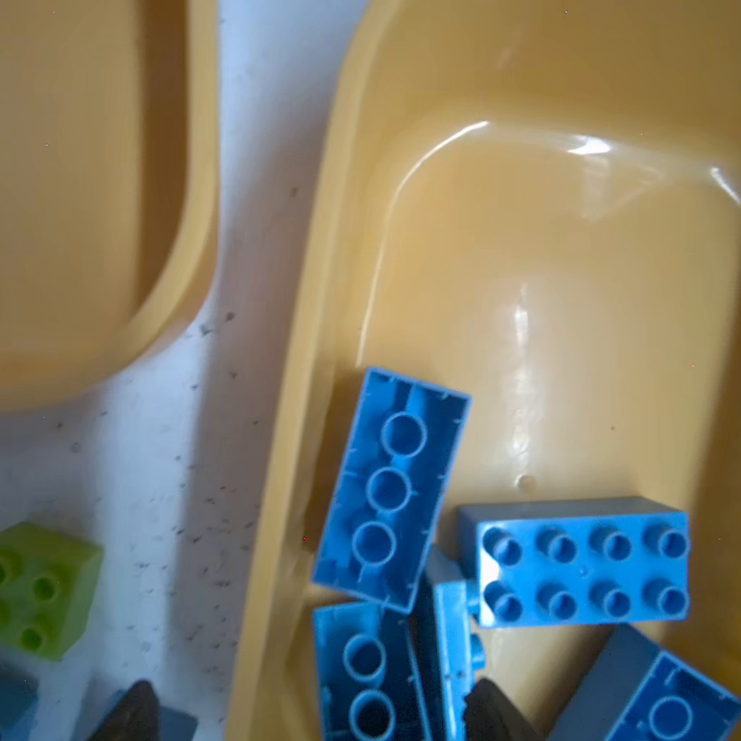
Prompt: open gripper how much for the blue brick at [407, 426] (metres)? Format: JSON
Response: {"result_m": 0.03}

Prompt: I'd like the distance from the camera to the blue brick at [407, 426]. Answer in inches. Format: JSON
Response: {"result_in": 6}

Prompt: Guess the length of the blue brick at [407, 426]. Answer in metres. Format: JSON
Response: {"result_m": 0.06}

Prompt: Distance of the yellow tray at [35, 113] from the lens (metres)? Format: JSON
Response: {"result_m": 0.16}

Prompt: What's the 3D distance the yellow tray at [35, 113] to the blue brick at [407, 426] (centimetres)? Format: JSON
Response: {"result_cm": 16}

